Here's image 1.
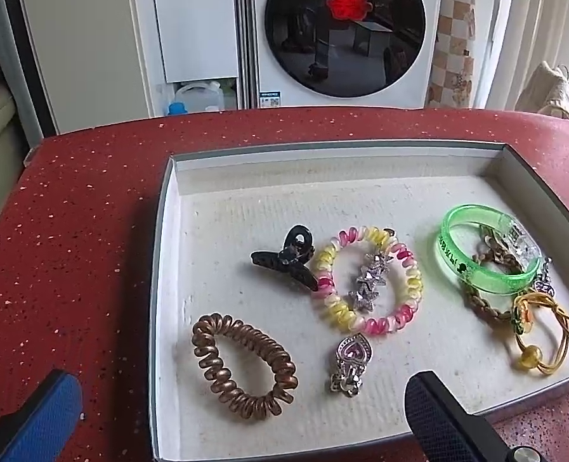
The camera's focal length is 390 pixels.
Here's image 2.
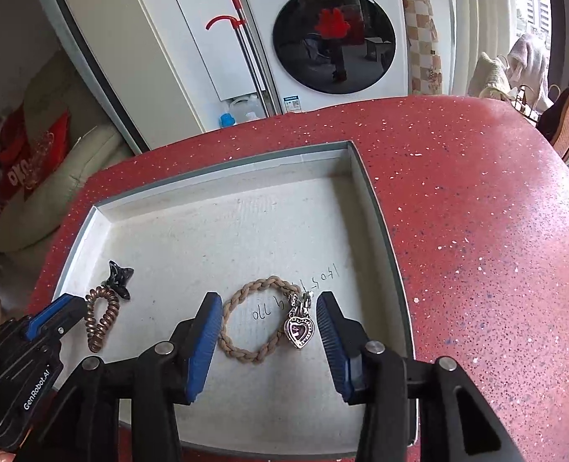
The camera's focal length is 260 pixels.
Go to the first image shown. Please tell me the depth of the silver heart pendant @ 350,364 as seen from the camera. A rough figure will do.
about 18 cm
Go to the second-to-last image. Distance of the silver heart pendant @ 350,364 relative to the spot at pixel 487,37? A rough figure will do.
about 151 cm
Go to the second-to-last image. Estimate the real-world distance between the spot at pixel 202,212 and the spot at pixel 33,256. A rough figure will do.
about 13 cm
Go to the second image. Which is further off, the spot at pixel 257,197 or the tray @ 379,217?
the spot at pixel 257,197
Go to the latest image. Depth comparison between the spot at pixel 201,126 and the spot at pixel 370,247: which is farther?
the spot at pixel 201,126
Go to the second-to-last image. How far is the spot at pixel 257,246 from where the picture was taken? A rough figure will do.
about 25 cm
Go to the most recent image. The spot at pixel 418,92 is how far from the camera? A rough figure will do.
about 98 cm
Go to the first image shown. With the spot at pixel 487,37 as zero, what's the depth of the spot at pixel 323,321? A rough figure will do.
about -101 cm
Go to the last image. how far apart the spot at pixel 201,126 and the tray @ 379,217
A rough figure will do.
about 88 cm
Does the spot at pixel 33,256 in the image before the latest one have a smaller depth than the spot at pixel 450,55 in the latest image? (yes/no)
yes
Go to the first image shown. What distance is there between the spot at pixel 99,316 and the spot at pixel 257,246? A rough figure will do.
about 11 cm
